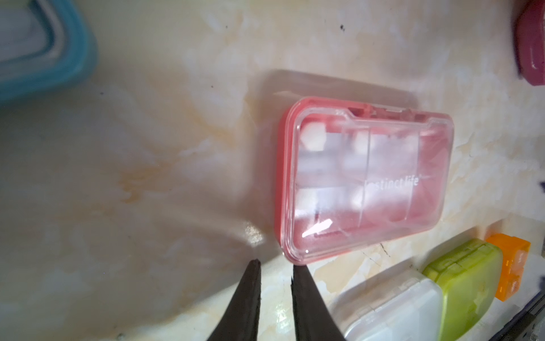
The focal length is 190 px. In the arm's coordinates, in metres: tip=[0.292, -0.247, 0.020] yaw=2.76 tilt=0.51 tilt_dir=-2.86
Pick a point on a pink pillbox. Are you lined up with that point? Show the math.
Pink pillbox: pixel (363, 180)
Spot straight below the gripper: (267, 264)
Offset right in the image ≈ 0.051 m
Offset up in the image ≈ 0.041 m
Image right, in the arm's axes = (cos(yaw), sin(yaw)) = (cos(2.76), sin(2.76)) = (-0.928, 0.372)
Image up, in the arm's axes = (-sin(yaw), cos(yaw)) = (-0.372, -0.928)
Move = offset right × image right + offset up × image up = 0.051 × (-0.928, 0.372) + 0.041 × (-0.372, -0.928) = (-0.063, -0.019) m
Goal = tip + move = (0.292, -0.247) + (-0.063, -0.019) = (0.229, -0.266) m
Length of the move = √((-0.063)² + (-0.019)²) = 0.066 m
Lined up (within 0.02 m)? 0.066 ≥ 0.02, so no
